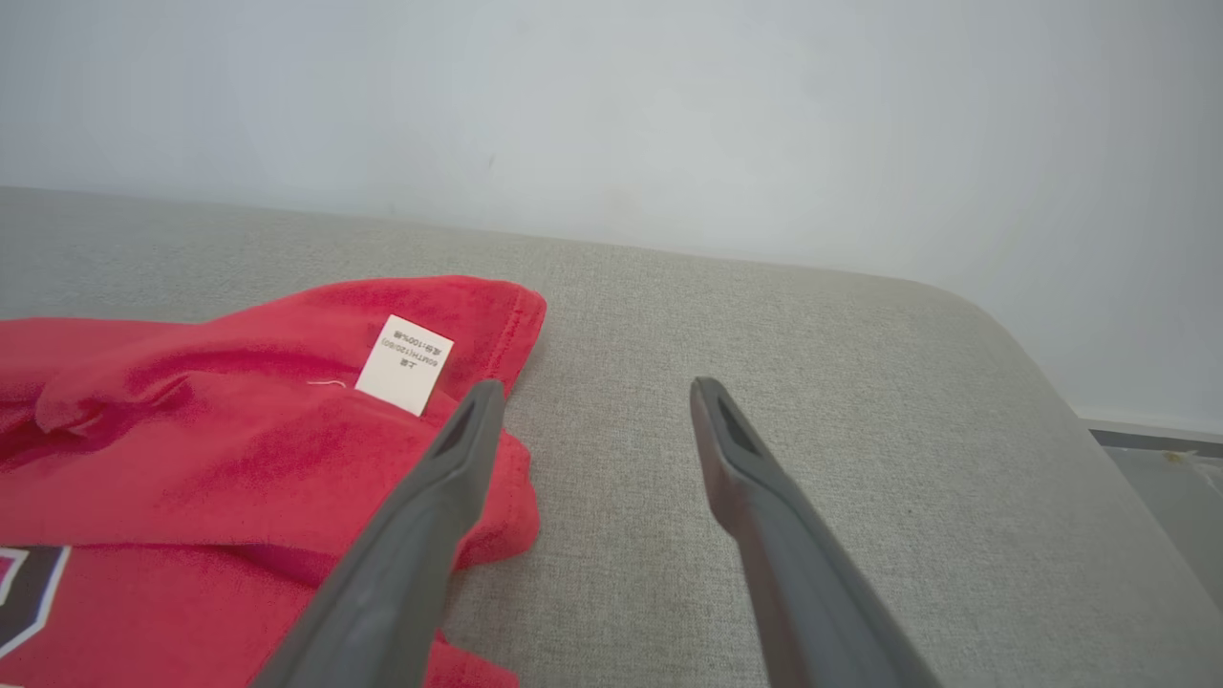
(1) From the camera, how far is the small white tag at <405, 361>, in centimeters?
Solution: roughly 18.2cm
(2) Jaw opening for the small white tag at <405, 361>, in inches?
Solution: roughly 1.0in
